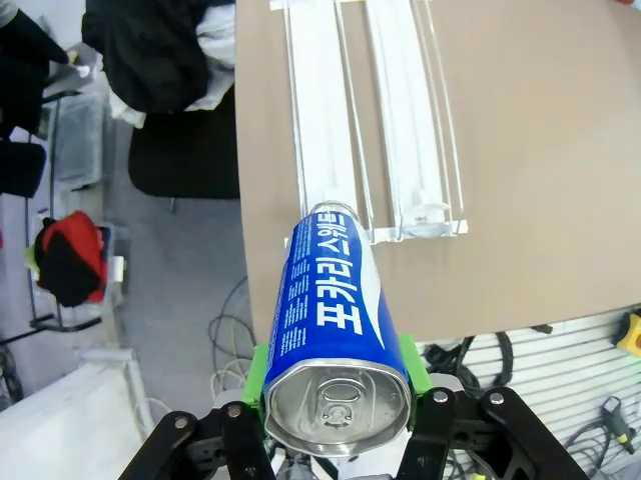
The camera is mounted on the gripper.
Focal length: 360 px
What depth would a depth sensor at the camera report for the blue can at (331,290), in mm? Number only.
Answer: 142
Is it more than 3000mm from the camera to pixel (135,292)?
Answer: No.
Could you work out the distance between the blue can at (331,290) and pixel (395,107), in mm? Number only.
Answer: 393
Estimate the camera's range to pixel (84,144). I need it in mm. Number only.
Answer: 1223
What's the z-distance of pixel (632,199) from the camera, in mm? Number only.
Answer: 461
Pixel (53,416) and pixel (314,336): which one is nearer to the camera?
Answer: pixel (314,336)
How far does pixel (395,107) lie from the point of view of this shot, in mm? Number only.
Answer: 457
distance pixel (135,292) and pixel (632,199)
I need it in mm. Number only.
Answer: 1722
